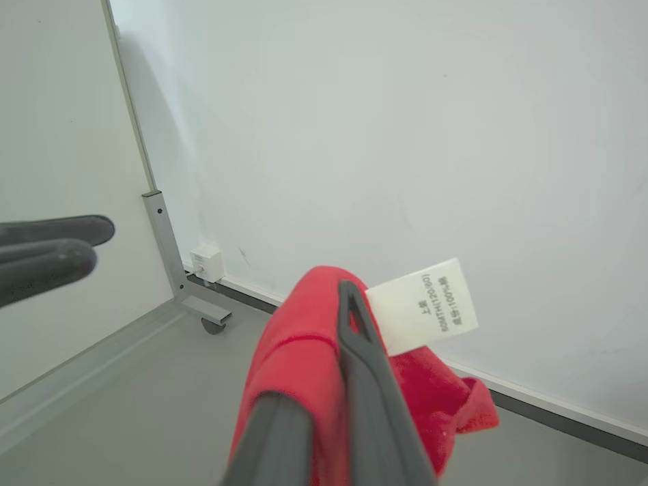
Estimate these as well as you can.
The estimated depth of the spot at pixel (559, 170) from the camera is 17.9 inches.
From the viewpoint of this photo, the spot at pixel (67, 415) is 27.4 inches away.
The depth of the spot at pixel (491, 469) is 21.0 inches.
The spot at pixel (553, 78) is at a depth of 16.7 inches.
